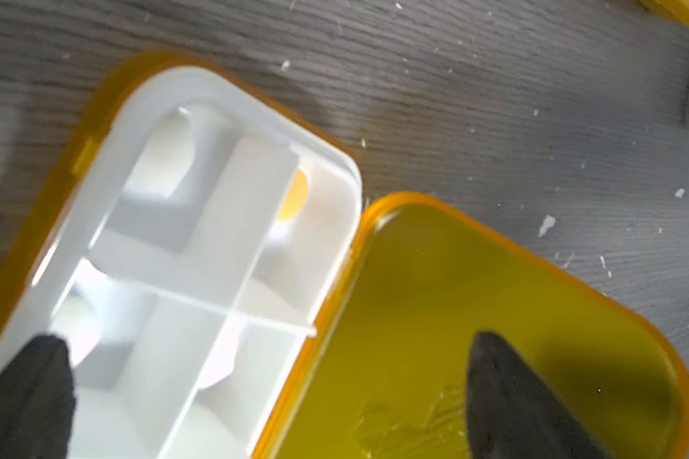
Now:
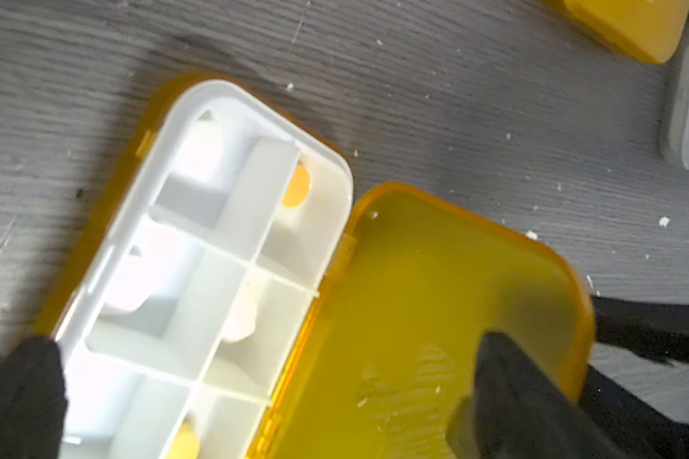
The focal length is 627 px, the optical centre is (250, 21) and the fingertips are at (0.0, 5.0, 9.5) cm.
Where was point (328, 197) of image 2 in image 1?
[331, 208]
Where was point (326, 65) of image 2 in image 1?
[331, 36]
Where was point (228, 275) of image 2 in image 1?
[200, 319]
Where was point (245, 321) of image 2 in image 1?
[223, 363]
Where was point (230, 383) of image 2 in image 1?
[199, 452]
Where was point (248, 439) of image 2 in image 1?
out of view
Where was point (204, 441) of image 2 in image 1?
out of view
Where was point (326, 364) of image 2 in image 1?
[316, 396]
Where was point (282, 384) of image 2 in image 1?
[264, 436]
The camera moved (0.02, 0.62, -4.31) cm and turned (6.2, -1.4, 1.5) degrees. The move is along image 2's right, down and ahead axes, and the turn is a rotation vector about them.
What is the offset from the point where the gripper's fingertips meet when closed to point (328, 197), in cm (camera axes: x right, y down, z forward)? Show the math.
In image 1: (331, 208)
Lens distortion: small
Without the rotation = (331, 208) rotated by (-6.2, 1.4, -1.5) degrees = (356, 283)
Shift in y = 283 - 197 = 86 px
Pixels from centre = 283 - 21 = 262 px
Depth = (focal length · move down - pixels from centre · move ahead) / shift = (627 · 0.62 - 262 · (-4.31)) / 86 = (388.74 - (-1129.22)) / 86 = 1517.96 / 86 = 17.7 cm
Right of the camera ≈ 2.2 cm
Down from the camera ≈ 4.7 cm
Offset = (right, down, depth) - fingertips = (2.2, 4.7, 17.7) - (0.0, 5.0, 9.5) = (2.2, -0.3, 8.2) cm
Would closing now pinch that exact spot? no
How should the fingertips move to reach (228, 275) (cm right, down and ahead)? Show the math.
In image 1: (200, 319)
Lens distortion: small
Without the rotation = (200, 319) rotated by (-6.2, 1.4, -1.5) degrees = (222, 408)
Shift in y = 408 - 275 = 133 px
Pixels from centre = 408 - 21 = 387 px
Depth = (focal length · move down - pixels from centre · move ahead) / shift = (627 · 0.62 - 387 · (-4.31)) / 133 = (388.74 - (-1667.97)) / 133 = 2056.71 / 133 = 15.5 cm
Right of the camera ≈ -0.6 cm
Down from the camera ≈ 5.9 cm
Offset = (right, down, depth) - fingertips = (-0.6, 5.9, 15.5) - (0.0, 5.0, 9.5) = (-0.6, 0.9, 6.0) cm
Would closing now pinch that exact spot? no
